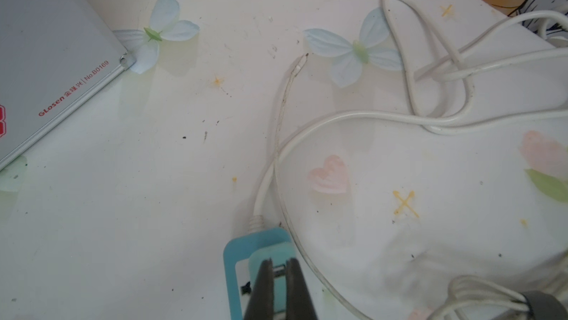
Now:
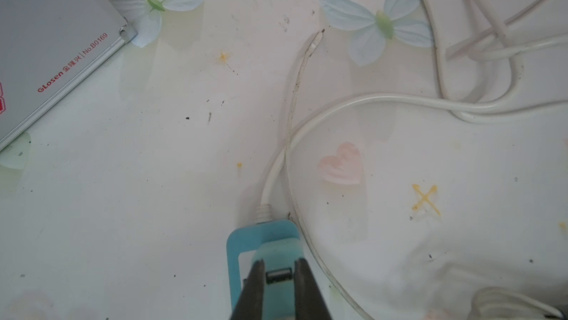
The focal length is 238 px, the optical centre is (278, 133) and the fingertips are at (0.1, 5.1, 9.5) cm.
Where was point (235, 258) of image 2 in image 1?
[232, 267]
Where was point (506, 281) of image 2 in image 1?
[477, 271]
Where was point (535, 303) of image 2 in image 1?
[502, 289]
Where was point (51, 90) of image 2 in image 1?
[52, 113]
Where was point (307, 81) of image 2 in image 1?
[293, 99]
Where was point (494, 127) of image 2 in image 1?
[459, 138]
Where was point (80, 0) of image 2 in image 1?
[86, 31]
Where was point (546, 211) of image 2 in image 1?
[508, 209]
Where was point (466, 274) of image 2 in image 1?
[444, 269]
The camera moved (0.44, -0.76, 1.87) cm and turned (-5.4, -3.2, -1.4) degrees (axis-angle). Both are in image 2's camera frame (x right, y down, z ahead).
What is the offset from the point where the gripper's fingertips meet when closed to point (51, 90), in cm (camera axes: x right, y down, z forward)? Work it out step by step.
Same point in image 1: (52, 113)
Lens distortion: small
With the camera's turn undone = (52, 113) rotated by (5.4, 3.2, 1.4) degrees = (74, 87)
Disparity in x = 74 - 51 = 23 px
Pixels from centre = 74 - 278 = -204 px
Depth = (focal length · move right - pixels from centre · move ahead) / disparity = (238 · 0.44 - (-204) · 1.87) / 23 = (104.72 - (-381.48)) / 23 = 486.2 / 23 = 21.1 cm
Right of the camera ≈ -20.1 cm
Down from the camera ≈ -3.6 cm
Offset = (right, down, depth) - fingertips = (-20.1, -3.6, 21.1) - (0.1, 5.1, 9.5) = (-20.2, -8.7, 11.6) cm
Between the fingers? no
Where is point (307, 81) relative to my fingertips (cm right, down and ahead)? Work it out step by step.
Same point in image 1: (293, 99)
Lens distortion: small
With the camera's turn undone = (293, 99) rotated by (5.4, 3.2, 1.4) degrees = (308, 76)
Disparity in y = 76 - 81 = -5 px, too small to triangulate
Depth by eye ≈ 22.2 cm
Right of the camera ≈ 2.7 cm
Down from the camera ≈ -4.5 cm
Offset = (right, down, depth) - fingertips = (2.7, -4.5, 22.2) - (0.1, 5.1, 9.5) = (2.6, -9.6, 12.7) cm
Between the fingers? no
